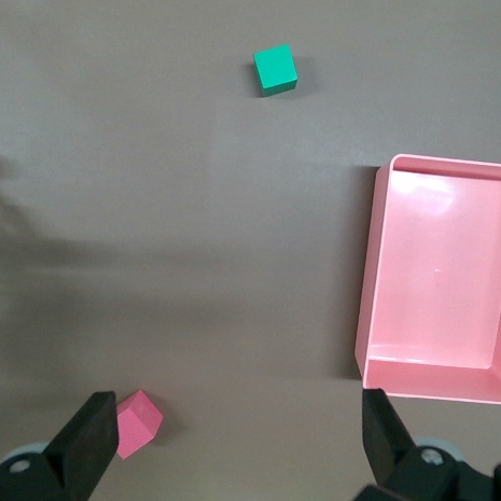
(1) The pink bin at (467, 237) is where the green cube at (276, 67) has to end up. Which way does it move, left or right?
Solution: right
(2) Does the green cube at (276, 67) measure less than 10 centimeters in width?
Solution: yes
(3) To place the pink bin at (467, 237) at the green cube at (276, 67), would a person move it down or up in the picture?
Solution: up
